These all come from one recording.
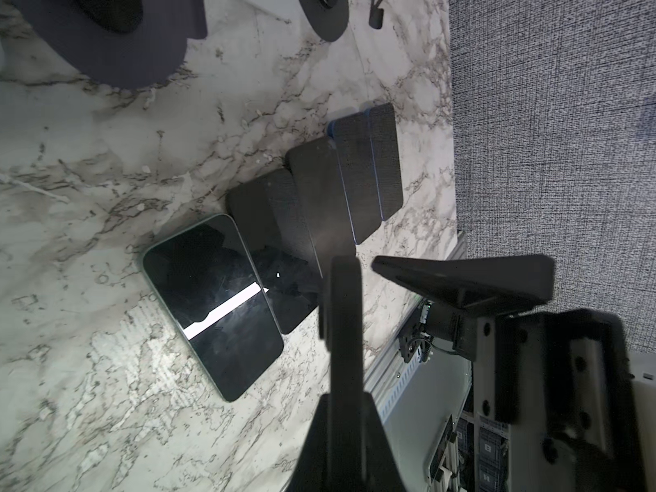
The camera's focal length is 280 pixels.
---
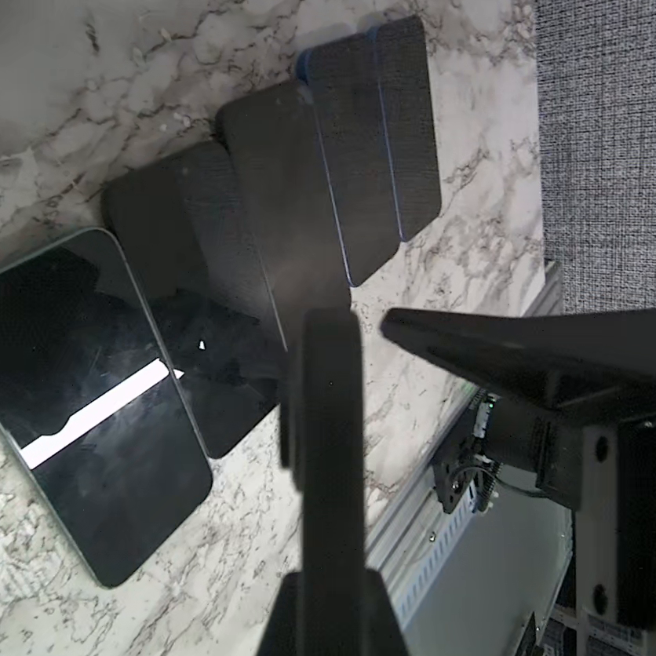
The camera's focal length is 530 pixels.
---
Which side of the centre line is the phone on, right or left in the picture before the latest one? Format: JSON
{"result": "left"}
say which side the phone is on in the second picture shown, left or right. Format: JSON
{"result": "left"}
